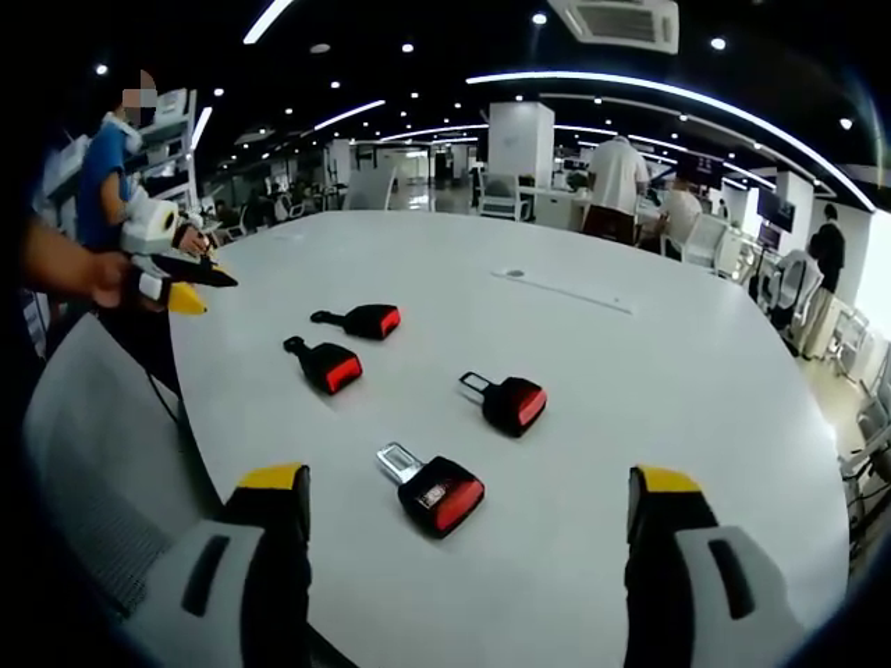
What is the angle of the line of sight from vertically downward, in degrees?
58
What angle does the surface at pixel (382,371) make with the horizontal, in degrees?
0
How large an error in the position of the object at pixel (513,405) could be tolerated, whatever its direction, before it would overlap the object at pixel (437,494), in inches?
2.6
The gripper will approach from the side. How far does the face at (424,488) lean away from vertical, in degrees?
77
